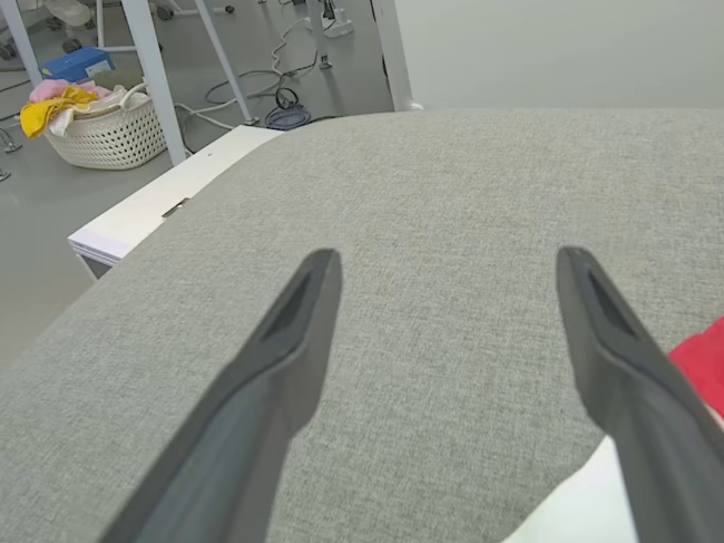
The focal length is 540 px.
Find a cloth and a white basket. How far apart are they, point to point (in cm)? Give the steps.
Cloth: at (38, 112), depth ≈ 117.3 cm
White basket: at (111, 139), depth ≈ 120.4 cm
Offset in the image plane ≈ 16.0 cm
Depth offset = 120.4 − 117.3 = 3.1 cm
Total distance = √(offset in the image plane² + depth offset²) = √(16.0² + 3.1²) = 16.3 cm
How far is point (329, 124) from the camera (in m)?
0.451
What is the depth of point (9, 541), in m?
0.192
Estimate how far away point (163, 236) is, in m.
0.354
